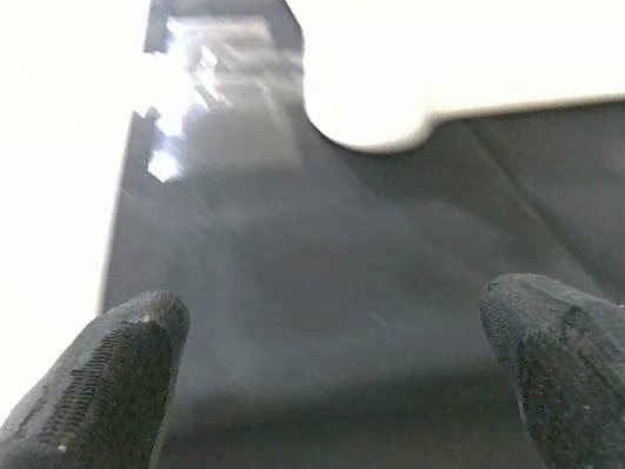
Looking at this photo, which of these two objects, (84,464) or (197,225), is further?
(197,225)

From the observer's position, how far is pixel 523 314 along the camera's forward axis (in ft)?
0.281

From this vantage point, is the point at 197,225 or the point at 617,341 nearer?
the point at 617,341

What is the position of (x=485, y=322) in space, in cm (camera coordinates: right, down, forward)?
(3.6, 1.9, 10.0)

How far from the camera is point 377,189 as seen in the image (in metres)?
0.221

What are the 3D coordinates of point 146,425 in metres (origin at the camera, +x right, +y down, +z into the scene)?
(-0.026, 0.030, 0.073)

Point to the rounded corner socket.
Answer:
(377, 119)

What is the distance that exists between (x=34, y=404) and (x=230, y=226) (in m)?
0.148

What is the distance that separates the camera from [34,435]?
0.057m

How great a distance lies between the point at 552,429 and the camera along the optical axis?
0.244 feet

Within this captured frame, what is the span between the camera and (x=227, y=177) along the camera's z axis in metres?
0.223

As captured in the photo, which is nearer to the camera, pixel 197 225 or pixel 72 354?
pixel 72 354

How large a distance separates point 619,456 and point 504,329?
32 mm

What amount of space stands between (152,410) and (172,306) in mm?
22

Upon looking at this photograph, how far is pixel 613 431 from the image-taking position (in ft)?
0.203

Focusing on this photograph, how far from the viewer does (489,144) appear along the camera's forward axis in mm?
236

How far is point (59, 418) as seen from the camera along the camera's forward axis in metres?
0.059
